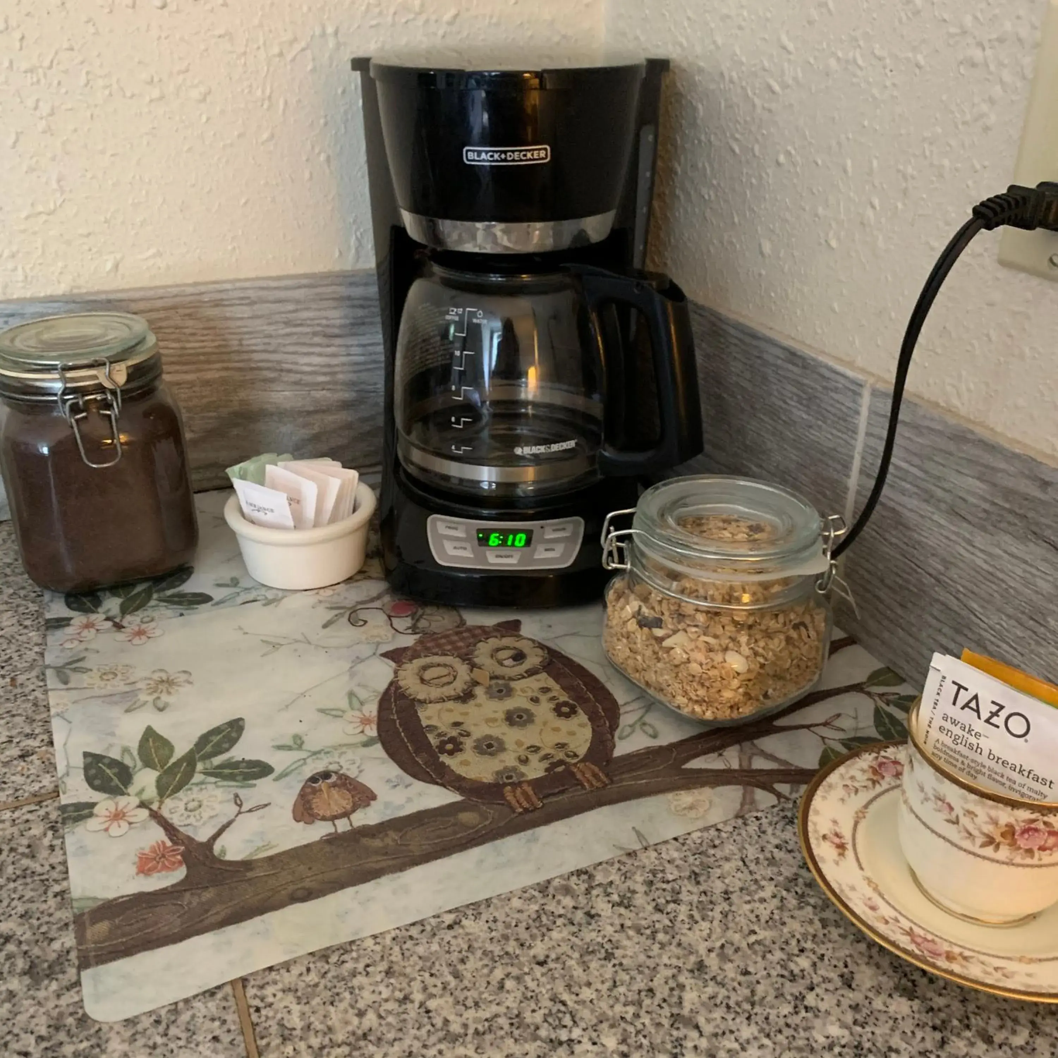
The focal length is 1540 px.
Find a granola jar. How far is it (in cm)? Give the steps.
Location: (719, 596)
Opposite edges: (717, 475), (722, 723)
Size in the image = √((722 − 717)² + (723 − 475)²) = 248 px
Real size ≈ 12.2 cm
Distance = focal length × real size ÷ size in the image = 1540 × 12.2 ÷ 248 = 75.8 cm
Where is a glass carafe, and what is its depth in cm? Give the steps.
Location: (532, 377)
Opposite edges: (395, 398), (693, 356)
Size in the image = √((693 − 395)² + (398 − 356)²) = 301 px
Real size ≈ 17.0 cm
Distance = focal length × real size ÷ size in the image = 1540 × 17.0 ÷ 301 = 87.0 cm
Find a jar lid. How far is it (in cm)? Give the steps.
Location: (731, 527)
Opposite edges: (636, 514), (822, 540)
Size in the image = √((822 − 636)² + (540 − 514)²) = 188 px
Real size ≈ 9.3 cm
Distance = focal length × real size ÷ size in the image = 1540 × 9.3 ÷ 188 = 76.2 cm
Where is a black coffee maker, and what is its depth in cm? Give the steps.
Location: (518, 325)
Opposite edges: (518, 67), (518, 604)
Size in the image = 604 − 67 = 537 px
Real size ≈ 29.9 cm
Distance = focal length × real size ÷ size in the image = 1540 × 29.9 ÷ 537 = 85.7 cm
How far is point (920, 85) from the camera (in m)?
0.743
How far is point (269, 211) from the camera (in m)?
0.961
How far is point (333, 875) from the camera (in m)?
0.683
